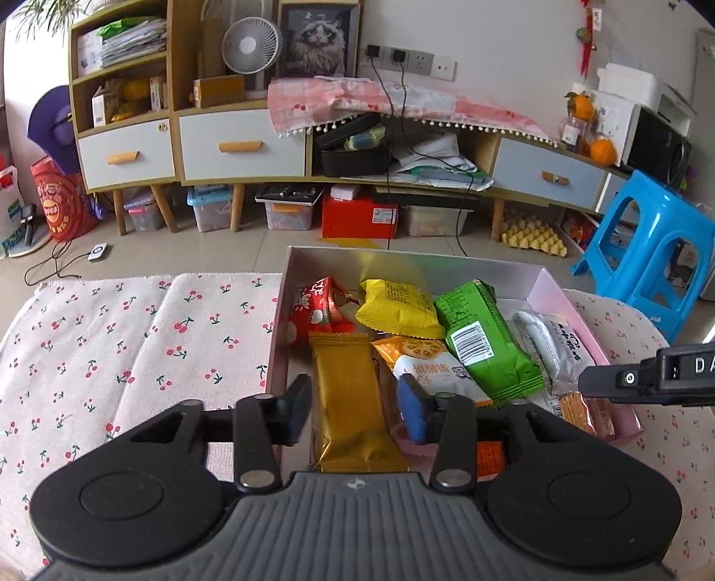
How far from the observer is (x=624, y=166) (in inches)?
32.13

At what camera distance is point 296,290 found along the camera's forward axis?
269 millimetres

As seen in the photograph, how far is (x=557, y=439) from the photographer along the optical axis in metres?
0.073

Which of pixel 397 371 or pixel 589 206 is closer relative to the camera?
pixel 397 371

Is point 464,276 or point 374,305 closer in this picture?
point 374,305

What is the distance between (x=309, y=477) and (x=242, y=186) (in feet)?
3.275

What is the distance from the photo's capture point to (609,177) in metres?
0.863

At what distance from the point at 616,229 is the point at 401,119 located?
90.1cm

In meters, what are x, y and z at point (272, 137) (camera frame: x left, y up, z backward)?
(0.221, 0.447, -0.796)

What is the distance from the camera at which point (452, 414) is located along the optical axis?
0.292 ft

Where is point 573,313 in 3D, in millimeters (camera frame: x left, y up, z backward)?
(-198, -9, -254)

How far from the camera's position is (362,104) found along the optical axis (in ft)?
2.489

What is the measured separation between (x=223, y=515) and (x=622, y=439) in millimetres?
236

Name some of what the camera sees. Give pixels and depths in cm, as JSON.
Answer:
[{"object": "gold bar", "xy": [346, 393], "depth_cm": 17.7}, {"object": "box", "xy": [573, 315], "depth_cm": 25.4}]

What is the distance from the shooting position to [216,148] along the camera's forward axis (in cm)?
79.8

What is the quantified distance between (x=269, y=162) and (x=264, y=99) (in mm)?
183

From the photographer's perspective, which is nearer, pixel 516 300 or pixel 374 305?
pixel 374 305

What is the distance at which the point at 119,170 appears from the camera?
782 millimetres
